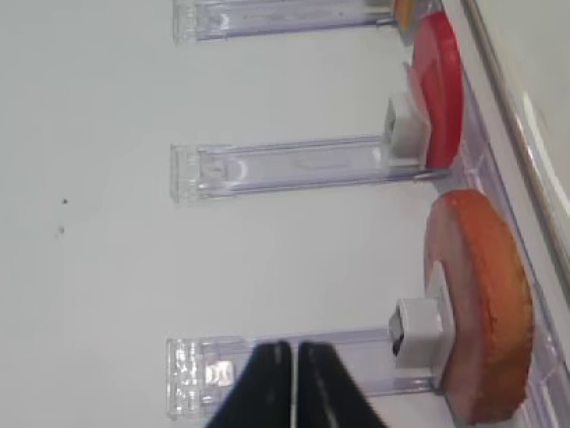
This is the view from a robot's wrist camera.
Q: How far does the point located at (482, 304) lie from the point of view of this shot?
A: Approx. 249 mm.
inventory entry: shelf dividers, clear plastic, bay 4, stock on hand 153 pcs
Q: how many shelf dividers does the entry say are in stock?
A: the entry says 153 pcs are in stock.
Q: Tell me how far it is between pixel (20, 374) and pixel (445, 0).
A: Approx. 347 mm.
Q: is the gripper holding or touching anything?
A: no, it doesn't look like the gripper is holding anything.
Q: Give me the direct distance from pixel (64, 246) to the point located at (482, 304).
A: Approx. 219 mm.
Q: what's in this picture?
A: a pale surface with clear plastic strips running across it, a red disc-like item and a thick orange-brown rounded item on the right, and dark gripper tips at the bottom.
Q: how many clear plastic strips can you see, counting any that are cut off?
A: there are three clear plastic strips.
